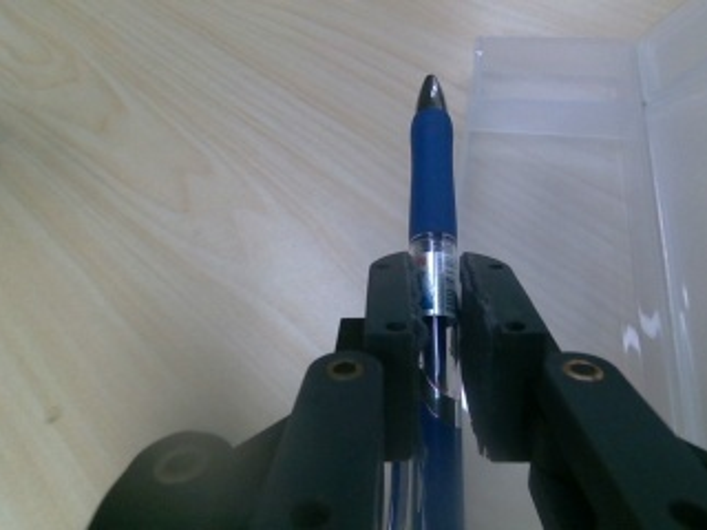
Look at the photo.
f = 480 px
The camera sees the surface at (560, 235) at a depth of 0.185 m.
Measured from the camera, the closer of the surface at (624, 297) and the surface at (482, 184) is the surface at (624, 297).
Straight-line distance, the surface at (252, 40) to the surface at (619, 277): 0.233 m.
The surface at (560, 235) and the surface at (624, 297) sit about 0.034 m from each other.
